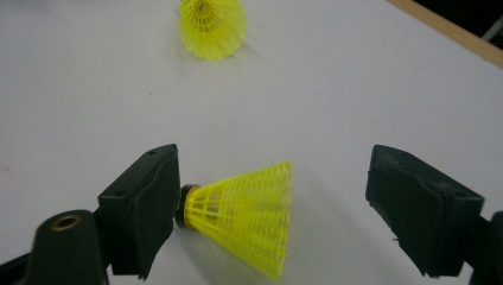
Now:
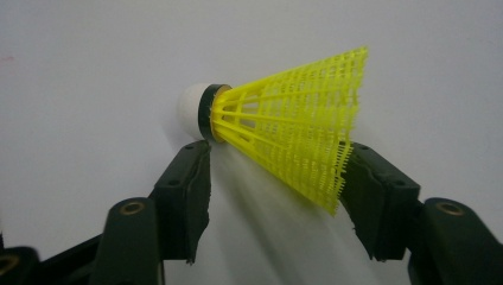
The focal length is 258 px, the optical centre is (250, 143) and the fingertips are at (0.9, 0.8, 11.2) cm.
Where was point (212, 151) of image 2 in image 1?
[184, 236]
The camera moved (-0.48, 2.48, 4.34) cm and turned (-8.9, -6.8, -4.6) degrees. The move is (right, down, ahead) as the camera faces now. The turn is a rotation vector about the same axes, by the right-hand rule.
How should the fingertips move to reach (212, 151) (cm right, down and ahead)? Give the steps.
Same point in image 1: (184, 236)
Lens distortion: small
Without the rotation = (184, 236) rotated by (8.9, 6.8, 4.6) degrees = (213, 187)
Disparity in y = 187 - 151 = 36 px
Pixels from centre = 187 - 143 = 44 px
Depth = (focal length * move down - pixels from centre * move ahead) / disparity = (258 * 2.48 - 44 * 4.34) / 36 = (639.84 - 190.96) / 36 = 448.88 / 36 = 12.5 cm
Right of the camera = (x - centre x) * depth / focal length = (212 - 250) * 12.5 / 258 = -1.8 cm
Down from the camera = (y - centre y) * depth / focal length = (151 - 143) * 12.5 / 258 = 0.4 cm
From the fingertips = (right, down, depth) - fingertips = (-1.8, 0.4, 12.5) - (0.9, 0.8, 11.2) = (-2.7, -0.4, 1.3) cm
Between the fingers? maybe
